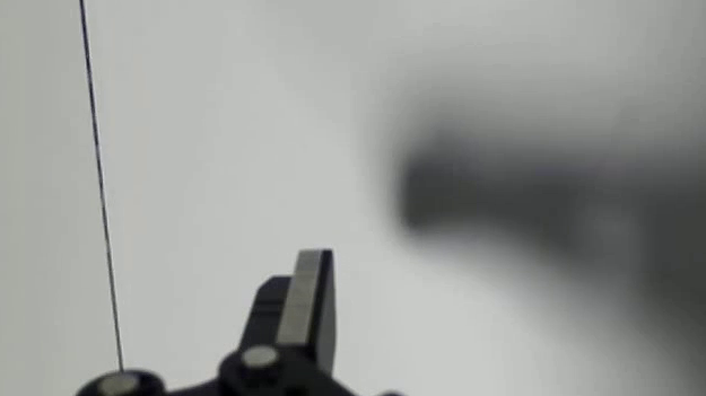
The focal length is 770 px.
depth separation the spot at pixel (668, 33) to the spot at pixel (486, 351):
38 mm
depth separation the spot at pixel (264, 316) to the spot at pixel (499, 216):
47 mm
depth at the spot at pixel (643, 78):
155 mm
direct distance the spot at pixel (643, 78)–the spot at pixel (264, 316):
90 mm
